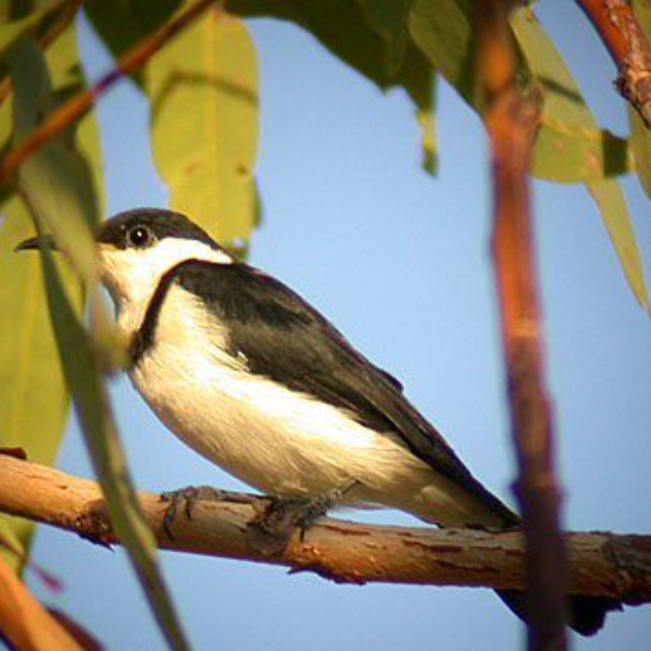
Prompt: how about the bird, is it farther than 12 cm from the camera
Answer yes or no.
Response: yes

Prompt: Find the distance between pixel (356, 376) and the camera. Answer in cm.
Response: 28.6

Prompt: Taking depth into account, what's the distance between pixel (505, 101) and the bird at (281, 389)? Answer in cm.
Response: 13.7

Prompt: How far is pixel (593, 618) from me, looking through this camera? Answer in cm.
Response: 24.5

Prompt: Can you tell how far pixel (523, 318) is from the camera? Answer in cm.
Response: 14.4

